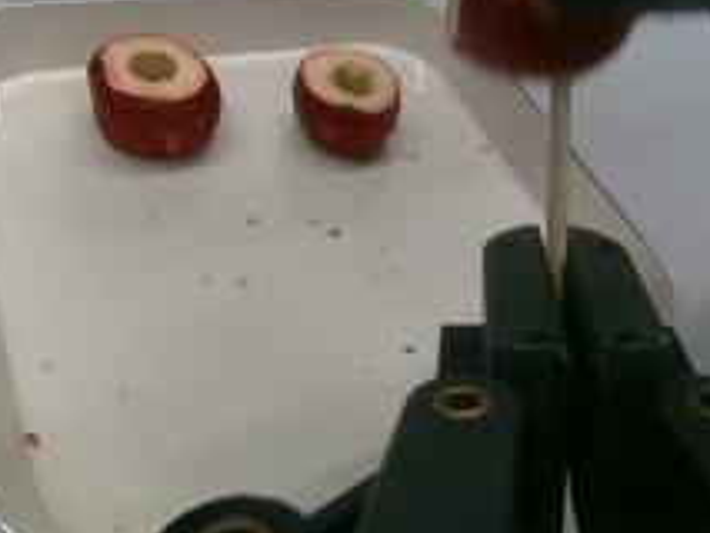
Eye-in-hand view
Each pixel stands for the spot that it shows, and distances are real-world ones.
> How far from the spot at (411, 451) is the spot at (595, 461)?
0.022 m
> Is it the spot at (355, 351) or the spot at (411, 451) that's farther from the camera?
the spot at (355, 351)
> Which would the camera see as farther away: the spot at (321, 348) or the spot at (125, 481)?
the spot at (321, 348)
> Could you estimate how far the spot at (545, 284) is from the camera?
0.087 m
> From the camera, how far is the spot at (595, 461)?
0.072 m
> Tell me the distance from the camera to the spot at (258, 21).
0.220 m
